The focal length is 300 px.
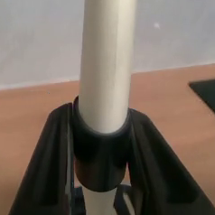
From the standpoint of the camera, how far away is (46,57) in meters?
0.633

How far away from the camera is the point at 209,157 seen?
53.5 cm

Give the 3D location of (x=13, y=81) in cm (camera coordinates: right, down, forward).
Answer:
(-20.8, -5.7, 64.0)

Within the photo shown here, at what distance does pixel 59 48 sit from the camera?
2.069 ft

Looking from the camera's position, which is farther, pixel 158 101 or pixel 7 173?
pixel 158 101

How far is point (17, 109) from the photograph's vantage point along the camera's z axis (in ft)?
1.850

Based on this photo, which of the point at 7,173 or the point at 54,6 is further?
the point at 54,6

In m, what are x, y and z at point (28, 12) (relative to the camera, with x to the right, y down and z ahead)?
(-0.151, -0.179, 0.556)

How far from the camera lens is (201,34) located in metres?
0.741

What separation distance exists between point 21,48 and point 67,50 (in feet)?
0.323

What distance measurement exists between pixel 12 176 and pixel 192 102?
0.403m

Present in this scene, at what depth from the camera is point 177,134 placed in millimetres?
560

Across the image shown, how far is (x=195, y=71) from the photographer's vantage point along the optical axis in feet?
2.471

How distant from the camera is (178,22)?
2.246 ft

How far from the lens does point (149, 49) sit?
695 mm

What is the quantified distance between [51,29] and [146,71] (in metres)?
0.252

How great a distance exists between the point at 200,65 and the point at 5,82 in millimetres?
490

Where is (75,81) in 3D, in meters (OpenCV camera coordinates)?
(-0.075, -0.058, 0.663)

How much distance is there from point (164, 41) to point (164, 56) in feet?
0.138

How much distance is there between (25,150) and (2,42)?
0.229 m
